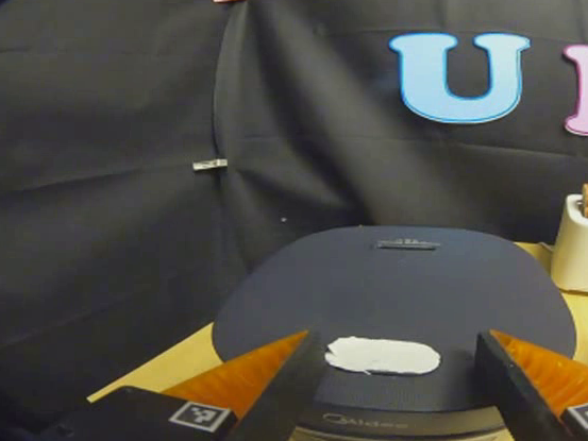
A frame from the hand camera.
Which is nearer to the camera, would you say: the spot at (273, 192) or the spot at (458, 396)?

That would be the spot at (458, 396).

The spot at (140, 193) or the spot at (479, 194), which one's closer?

The spot at (479, 194), it seems.

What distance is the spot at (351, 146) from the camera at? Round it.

Its depth is about 86 cm.

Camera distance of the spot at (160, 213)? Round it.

Depth: 95 cm.

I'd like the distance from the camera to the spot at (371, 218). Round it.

92 cm, roughly.

